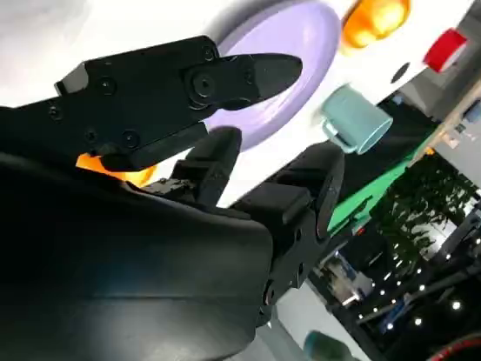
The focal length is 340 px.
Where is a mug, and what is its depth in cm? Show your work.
Position in the image: (354, 125)
Endpoints: (325, 100), (376, 141)
Size in the image = √((376 − 325)² + (141 − 100)²) = 65 px
True size ≈ 11.3 cm
Depth = focal length × true size / size in the image = 340 × 11.3 / 65 = 59.1 cm
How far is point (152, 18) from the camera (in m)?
0.237
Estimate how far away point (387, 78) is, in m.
0.703
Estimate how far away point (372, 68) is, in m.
0.597
